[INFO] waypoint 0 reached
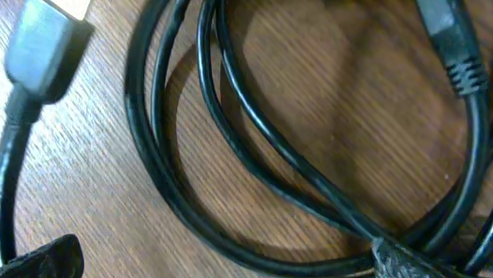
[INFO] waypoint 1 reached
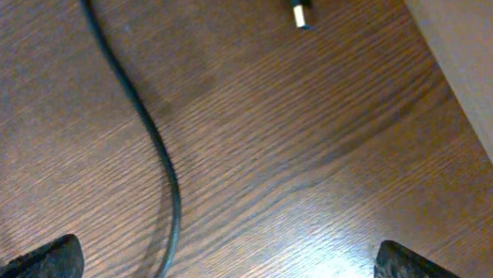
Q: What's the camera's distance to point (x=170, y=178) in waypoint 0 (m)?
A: approx. 0.128 m
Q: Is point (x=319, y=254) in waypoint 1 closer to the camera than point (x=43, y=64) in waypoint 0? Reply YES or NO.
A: NO
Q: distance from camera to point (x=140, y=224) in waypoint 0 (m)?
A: approx. 0.130 m
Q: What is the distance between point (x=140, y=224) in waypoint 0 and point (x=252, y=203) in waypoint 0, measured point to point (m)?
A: approx. 0.050 m
